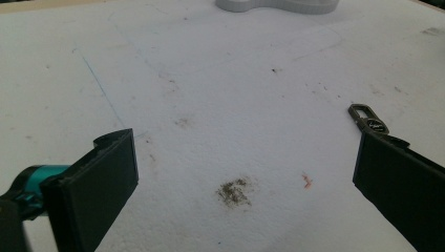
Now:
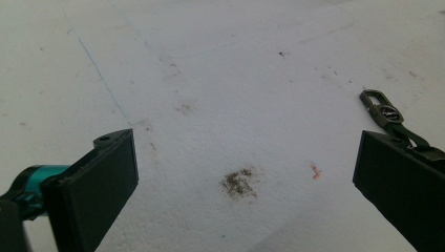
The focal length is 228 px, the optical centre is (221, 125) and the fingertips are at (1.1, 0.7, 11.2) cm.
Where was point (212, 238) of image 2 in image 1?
[208, 245]
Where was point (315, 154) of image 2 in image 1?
[306, 165]
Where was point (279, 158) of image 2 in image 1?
[272, 168]
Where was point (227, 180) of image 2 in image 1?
[223, 189]
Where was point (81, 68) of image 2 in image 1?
[84, 85]
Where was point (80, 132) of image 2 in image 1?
[83, 145]
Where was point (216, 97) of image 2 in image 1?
[213, 111]
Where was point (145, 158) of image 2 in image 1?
[145, 168]
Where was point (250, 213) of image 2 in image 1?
[245, 221]
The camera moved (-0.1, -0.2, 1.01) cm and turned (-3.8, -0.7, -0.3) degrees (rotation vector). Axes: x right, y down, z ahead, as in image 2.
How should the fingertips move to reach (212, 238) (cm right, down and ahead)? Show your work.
Match in image 1: (208, 245)
Lens distortion: small
With the camera's turn undone = (208, 245) rotated by (3.8, 0.7, 0.3) degrees = (211, 226)
Shift in y = 226 - 238 = -12 px
Pixels from centre = 226 - 125 = 101 px
Depth = (focal length · move down - pixels from centre · move ahead) / shift = (228 · (-0.2) - 101 · 1.01) / (-12) = (-45.6 - 102.01) / (-12) = -147.61 / (-12) = 12.3 cm
Right of the camera = (x - centre x) · depth / focal length = (212 - 221) · 12.3 / 228 = -0.5 cm
Down from the camera = (y - centre y) · depth / focal length = (238 - 125) · 12.3 / 228 = 6.1 cm
Offset = (right, down, depth) - fingertips = (-0.5, 6.1, 12.3) - (1.1, 0.7, 11.2) = (-1.6, 5.4, 1.1) cm
Between the fingers? no
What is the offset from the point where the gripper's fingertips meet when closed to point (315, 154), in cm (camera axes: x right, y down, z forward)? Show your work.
Match in image 1: (306, 165)
Lens distortion: small
With the camera's turn undone = (306, 165) rotated by (3.8, 0.7, 0.3) degrees = (308, 150)
Shift in x = 308 - 315 = -7 px, too small to triangulate
Depth ≈ 16.8 cm
Right of the camera = (x - centre x) · depth / focal length = (315 - 221) · 16.8 / 228 = 6.9 cm
Down from the camera = (y - centre y) · depth / focal length = (154 - 125) · 16.8 / 228 = 2.1 cm
Offset = (right, down, depth) - fingertips = (6.9, 2.1, 16.8) - (1.1, 0.7, 11.2) = (5.8, 1.4, 5.6) cm
Between the fingers? no
